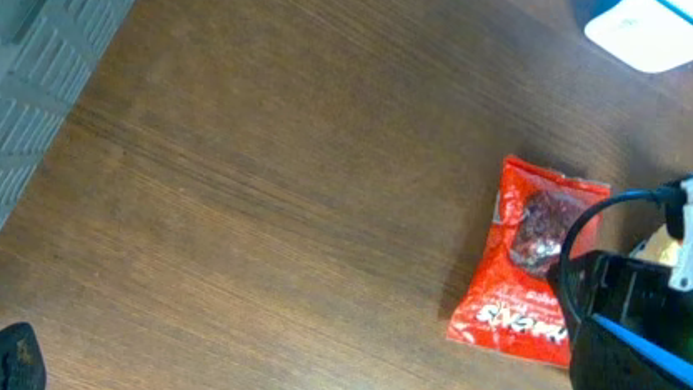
<question>how far is the spot at (102, 264) from the spot at (260, 157) in real life
Answer in cm.</question>
<answer>14.8 centimetres</answer>
<question>Say which is more distant from the camera: the spot at (478, 125) or the spot at (102, 264).</question>
<answer>the spot at (478, 125)</answer>
<question>Find the distance between the spot at (322, 324) and the camera. Answer in cm.</question>
<answer>45.7 centimetres</answer>
<question>From this vantage point, how far off is the spot at (299, 237)? Answer in cm.</question>
<answer>45.0 centimetres</answer>
